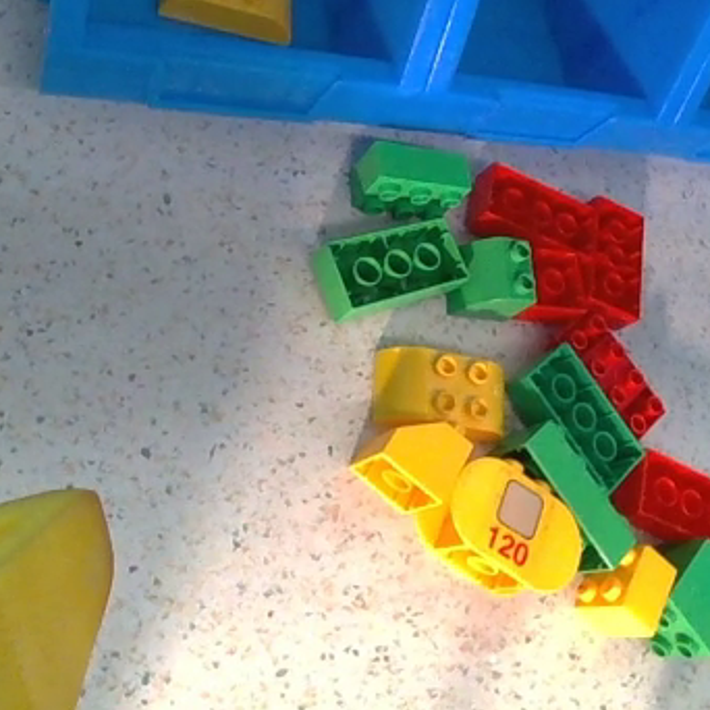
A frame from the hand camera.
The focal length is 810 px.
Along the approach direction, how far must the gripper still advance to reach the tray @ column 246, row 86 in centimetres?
25.3 cm or so.

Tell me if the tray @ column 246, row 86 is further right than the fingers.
No.

